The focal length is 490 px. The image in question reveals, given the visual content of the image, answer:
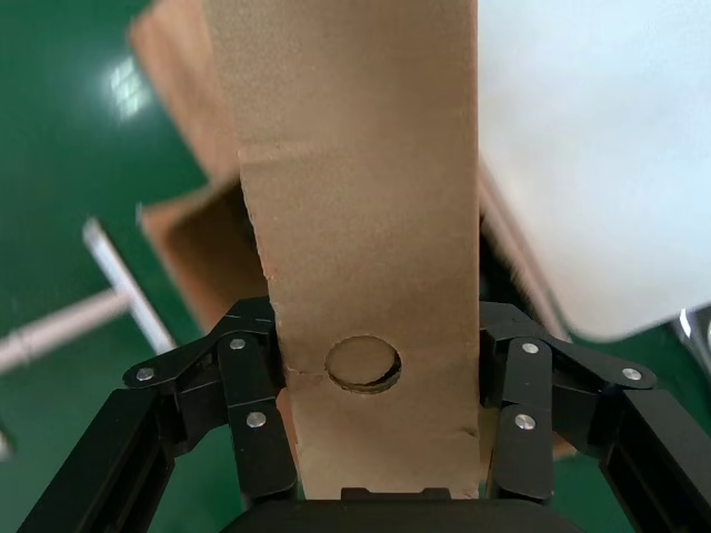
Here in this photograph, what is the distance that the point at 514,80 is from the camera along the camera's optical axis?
0.495m

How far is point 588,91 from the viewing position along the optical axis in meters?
0.490

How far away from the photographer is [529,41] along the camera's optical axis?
0.479 metres

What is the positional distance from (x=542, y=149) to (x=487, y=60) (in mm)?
109

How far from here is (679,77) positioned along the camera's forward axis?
18.64 inches

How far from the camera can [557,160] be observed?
0.520 metres

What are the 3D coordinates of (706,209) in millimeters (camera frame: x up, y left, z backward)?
(59, -362, -516)

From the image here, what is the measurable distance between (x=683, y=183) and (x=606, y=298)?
144 mm

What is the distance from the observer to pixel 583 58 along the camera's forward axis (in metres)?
0.479

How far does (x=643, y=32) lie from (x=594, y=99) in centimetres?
6.7

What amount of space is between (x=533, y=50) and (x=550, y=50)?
0.015 metres

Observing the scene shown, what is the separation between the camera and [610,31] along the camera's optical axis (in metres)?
0.467

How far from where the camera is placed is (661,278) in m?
0.552

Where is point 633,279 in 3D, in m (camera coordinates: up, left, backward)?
(-0.015, -0.312, -0.557)

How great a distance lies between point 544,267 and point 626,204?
10.4 centimetres

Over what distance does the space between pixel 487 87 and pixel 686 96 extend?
0.606ft

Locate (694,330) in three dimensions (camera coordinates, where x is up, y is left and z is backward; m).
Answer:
(-0.126, -0.663, -0.974)

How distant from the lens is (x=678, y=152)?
499 millimetres
